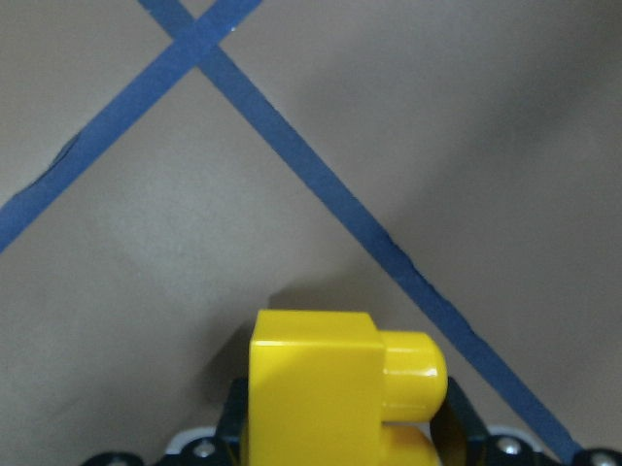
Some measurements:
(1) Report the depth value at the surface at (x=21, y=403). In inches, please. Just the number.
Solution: 6.4
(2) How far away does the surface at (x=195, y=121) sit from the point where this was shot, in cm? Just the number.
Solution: 15.5
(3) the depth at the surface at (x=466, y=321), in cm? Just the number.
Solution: 17.3
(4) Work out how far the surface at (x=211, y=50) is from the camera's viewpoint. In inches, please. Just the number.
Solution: 6.0
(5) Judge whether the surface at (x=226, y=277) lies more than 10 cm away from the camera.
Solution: yes
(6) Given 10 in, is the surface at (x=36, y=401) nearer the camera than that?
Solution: yes
